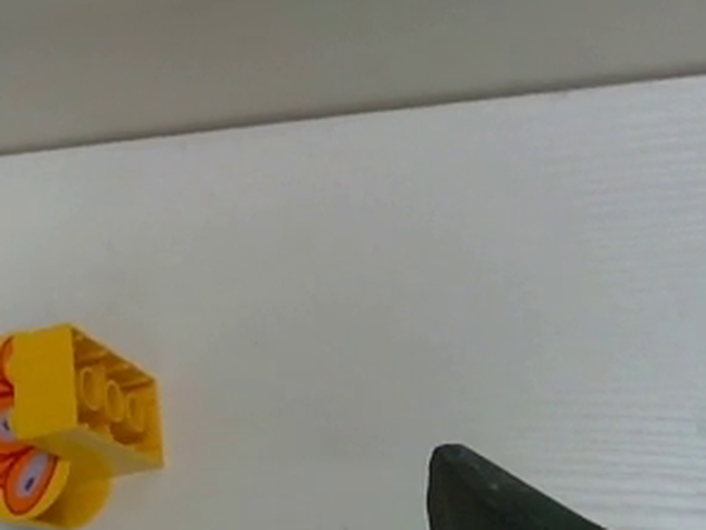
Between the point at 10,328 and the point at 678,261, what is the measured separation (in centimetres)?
22.7

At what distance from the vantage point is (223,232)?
33.2cm

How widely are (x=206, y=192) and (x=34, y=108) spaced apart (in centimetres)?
7.1

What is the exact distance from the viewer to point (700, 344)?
11.20 inches

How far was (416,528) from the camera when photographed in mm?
281

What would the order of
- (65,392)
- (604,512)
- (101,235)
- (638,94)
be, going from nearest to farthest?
(65,392)
(604,512)
(638,94)
(101,235)

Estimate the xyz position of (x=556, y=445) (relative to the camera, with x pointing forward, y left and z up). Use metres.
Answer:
(0.282, -0.058, -0.053)

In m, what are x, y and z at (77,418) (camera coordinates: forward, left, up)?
(0.261, 0.079, -0.044)

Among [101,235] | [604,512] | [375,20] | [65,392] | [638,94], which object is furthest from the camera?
[101,235]

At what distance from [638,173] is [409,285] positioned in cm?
7.7

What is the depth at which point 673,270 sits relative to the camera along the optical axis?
11.57 inches

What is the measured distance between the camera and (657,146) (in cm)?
30.9

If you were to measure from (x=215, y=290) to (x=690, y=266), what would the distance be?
0.148 metres

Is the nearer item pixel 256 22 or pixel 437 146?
pixel 256 22

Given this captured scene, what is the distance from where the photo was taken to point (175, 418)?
310mm

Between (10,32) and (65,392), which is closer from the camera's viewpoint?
(65,392)

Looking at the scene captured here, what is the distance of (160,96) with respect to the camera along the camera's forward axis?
13.04 inches

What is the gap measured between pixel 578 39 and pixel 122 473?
196mm

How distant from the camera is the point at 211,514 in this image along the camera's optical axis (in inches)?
11.62

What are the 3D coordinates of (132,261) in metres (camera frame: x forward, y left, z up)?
(0.336, 0.080, 0.001)

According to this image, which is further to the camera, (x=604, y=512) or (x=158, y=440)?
(x=158, y=440)

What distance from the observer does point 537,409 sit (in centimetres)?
28.7

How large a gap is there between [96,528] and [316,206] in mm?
132
